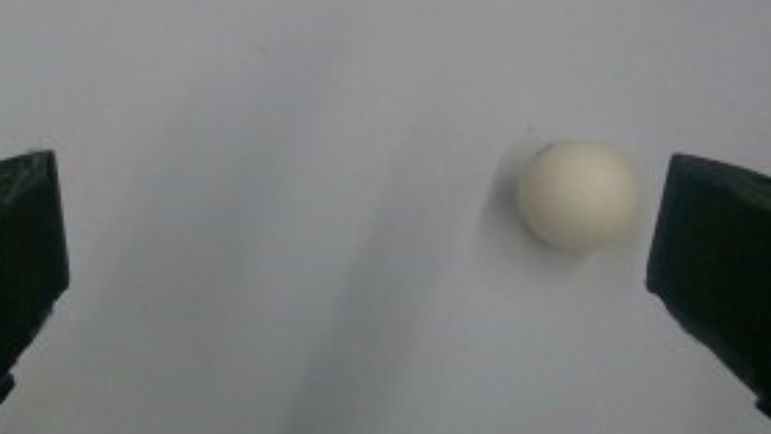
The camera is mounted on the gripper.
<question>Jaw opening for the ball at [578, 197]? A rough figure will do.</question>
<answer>40 millimetres.</answer>
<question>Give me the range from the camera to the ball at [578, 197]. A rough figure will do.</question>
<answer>203 millimetres.</answer>
